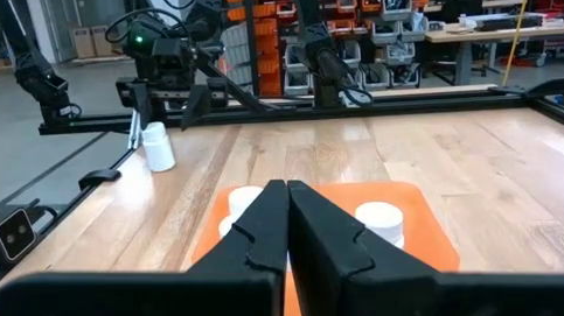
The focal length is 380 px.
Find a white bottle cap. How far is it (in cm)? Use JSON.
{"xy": [381, 216], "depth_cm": 30.1}
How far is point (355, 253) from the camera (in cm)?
6.2
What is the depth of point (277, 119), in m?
0.769
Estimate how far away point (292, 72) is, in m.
2.420
